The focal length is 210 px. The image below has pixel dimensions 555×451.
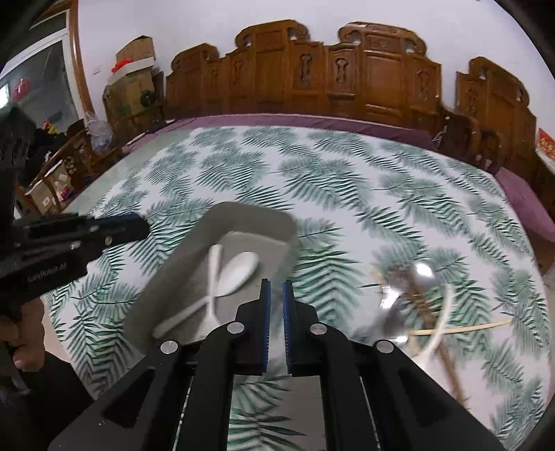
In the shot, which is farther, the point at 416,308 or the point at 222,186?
the point at 222,186

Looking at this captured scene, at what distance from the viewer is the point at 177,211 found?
1.212 ft

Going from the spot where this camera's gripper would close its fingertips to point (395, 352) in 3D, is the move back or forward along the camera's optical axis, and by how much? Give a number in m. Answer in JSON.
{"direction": "back", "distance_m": 0.068}

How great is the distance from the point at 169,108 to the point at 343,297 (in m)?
2.083

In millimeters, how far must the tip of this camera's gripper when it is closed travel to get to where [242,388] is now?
120

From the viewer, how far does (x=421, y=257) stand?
24.5cm

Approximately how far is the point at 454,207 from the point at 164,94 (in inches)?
86.58

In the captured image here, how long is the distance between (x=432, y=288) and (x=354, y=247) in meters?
0.122

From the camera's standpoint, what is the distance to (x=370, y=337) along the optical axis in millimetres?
186

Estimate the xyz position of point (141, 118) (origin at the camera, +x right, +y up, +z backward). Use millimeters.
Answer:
(-1163, 993, -1369)

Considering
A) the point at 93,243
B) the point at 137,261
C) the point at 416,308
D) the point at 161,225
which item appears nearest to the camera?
the point at 93,243

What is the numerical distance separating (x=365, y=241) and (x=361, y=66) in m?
1.177

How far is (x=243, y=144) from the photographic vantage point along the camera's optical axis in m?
0.559

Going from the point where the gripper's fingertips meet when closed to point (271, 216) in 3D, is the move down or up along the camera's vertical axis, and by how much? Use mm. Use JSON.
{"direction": "up", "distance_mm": 58}

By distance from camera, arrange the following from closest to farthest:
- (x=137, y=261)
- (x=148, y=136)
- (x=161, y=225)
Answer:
(x=137, y=261), (x=161, y=225), (x=148, y=136)

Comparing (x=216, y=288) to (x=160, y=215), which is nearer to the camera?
(x=216, y=288)

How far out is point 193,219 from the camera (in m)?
0.345

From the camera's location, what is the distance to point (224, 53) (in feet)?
3.613

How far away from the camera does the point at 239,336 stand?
0.247 feet

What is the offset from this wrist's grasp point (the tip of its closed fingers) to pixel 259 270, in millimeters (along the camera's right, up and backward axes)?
(-21, -8, -129)

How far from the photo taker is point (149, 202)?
408 mm

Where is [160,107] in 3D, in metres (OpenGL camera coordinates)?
(-1.060, 1.164, -1.498)

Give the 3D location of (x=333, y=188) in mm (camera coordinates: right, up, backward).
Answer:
(102, 82, -366)

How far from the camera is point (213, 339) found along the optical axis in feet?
0.236

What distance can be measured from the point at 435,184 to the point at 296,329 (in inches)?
18.16

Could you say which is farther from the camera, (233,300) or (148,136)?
(148,136)

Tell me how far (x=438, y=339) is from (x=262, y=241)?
250 mm
